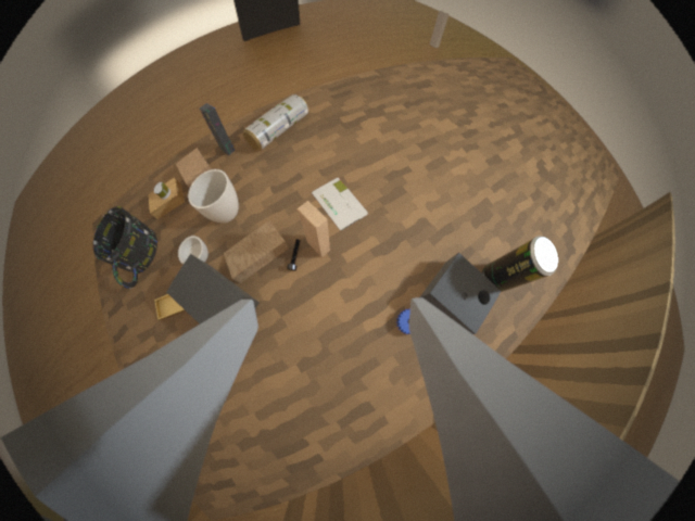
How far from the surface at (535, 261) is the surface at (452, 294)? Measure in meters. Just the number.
0.121

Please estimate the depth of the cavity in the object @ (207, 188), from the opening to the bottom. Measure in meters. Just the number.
0.071

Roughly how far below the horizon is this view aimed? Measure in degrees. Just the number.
73

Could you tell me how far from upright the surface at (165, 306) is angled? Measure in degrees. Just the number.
89

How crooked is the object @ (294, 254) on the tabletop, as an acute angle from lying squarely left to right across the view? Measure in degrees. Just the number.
81

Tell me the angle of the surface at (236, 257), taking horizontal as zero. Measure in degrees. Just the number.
28

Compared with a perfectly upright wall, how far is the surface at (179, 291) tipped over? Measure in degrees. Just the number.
90

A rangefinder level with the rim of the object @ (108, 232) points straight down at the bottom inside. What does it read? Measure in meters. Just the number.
0.090

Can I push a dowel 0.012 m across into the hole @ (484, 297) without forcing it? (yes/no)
Yes

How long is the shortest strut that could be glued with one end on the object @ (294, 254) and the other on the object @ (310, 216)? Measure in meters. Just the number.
0.009

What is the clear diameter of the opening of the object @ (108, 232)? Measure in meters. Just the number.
0.091

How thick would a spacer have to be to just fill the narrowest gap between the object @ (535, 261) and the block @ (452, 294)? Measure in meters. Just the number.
0.011

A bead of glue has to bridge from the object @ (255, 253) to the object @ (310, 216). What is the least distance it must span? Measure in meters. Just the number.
0.030

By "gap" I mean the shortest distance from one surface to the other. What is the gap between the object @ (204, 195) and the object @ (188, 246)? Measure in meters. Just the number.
0.034

